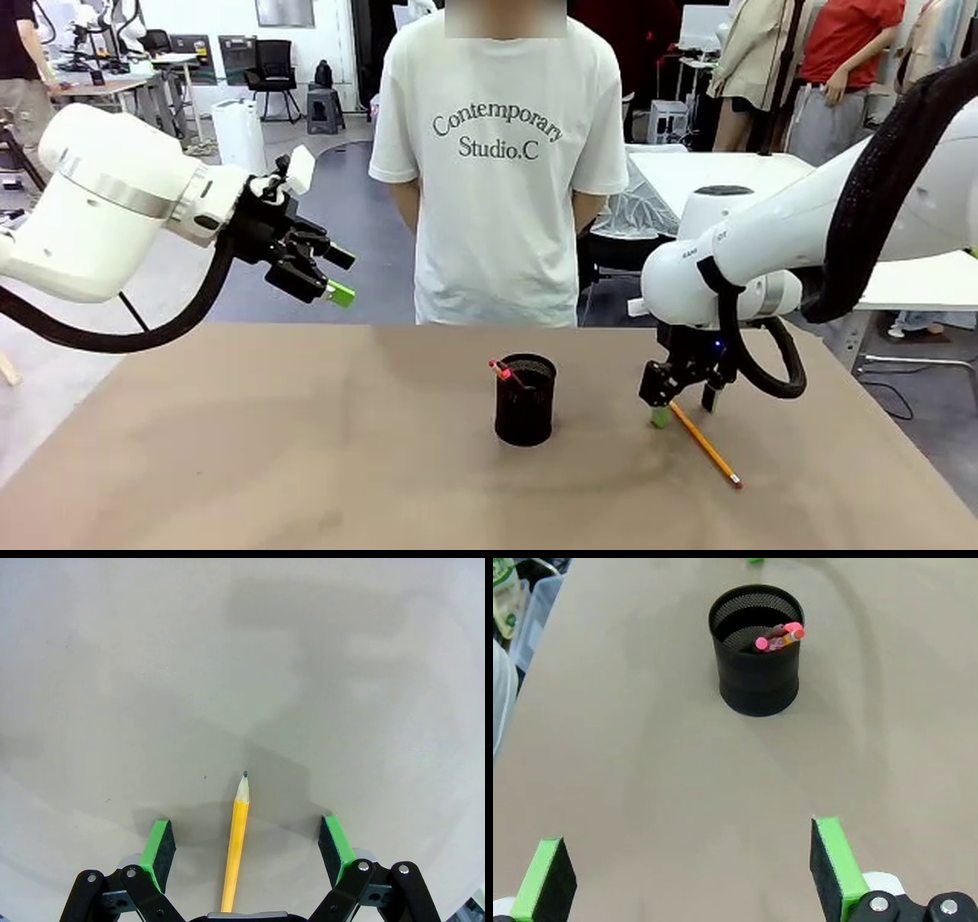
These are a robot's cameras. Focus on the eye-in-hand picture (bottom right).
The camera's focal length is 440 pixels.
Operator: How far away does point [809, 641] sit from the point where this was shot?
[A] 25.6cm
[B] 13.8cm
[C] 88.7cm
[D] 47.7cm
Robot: D
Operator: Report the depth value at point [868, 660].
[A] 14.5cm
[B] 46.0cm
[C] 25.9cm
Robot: B
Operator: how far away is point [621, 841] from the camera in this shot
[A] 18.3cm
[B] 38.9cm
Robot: B
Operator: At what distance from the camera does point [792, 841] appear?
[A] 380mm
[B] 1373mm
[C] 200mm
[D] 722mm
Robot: A
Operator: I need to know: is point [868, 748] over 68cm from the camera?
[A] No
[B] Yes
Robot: A
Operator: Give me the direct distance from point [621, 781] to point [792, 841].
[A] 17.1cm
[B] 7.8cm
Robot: A
